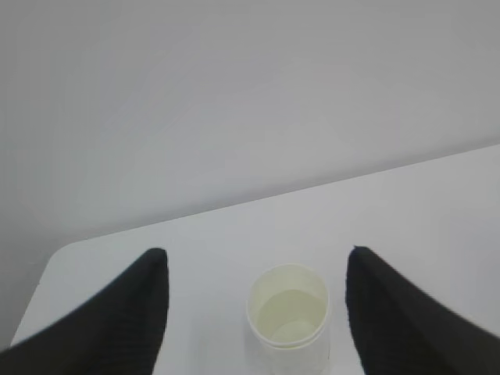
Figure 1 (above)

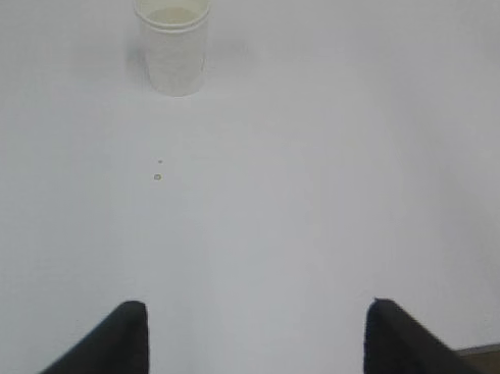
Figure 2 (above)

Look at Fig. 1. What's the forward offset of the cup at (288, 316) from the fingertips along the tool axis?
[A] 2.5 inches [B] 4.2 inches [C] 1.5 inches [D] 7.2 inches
[D]
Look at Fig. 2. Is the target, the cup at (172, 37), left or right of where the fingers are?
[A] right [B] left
[B]
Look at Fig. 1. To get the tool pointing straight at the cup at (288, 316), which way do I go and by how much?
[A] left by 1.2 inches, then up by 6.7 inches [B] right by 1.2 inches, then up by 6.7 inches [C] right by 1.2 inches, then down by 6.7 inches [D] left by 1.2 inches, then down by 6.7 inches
[C]
